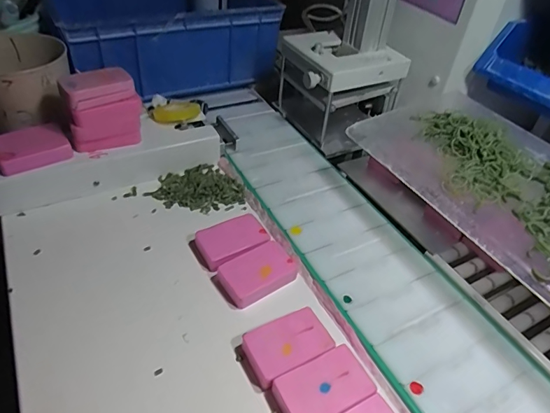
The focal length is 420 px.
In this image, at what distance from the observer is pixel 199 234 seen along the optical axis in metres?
0.433

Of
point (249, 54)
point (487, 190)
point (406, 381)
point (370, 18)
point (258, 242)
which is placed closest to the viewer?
point (406, 381)

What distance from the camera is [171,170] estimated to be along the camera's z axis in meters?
0.517

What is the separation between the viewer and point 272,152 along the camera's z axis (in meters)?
0.565

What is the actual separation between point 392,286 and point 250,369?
0.159 m

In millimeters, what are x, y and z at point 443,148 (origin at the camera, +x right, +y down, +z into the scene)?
(170, -59, 423)

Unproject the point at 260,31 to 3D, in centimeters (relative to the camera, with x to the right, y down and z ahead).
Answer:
(-2.3, -28.2, 67.6)

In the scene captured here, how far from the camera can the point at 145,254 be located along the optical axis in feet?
1.409

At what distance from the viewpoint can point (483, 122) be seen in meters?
0.419

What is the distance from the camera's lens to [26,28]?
566 mm

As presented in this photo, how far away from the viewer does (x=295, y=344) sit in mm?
344

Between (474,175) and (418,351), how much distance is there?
0.167 m

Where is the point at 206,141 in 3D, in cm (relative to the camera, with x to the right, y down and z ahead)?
(-8.5, -8.1, 52.0)

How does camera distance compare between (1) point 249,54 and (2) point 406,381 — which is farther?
(1) point 249,54

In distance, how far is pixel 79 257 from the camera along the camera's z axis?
424mm

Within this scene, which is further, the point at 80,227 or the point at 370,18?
the point at 370,18

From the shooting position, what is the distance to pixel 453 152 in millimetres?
416

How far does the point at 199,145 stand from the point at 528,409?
0.419 meters

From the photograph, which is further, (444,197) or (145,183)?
(145,183)

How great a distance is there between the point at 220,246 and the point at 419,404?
222mm

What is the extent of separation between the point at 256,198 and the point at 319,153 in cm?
13.0

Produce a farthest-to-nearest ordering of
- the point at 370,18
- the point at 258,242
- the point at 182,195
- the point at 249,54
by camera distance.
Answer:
the point at 249,54 > the point at 370,18 > the point at 182,195 > the point at 258,242

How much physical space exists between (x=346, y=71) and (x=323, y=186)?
14.7 centimetres
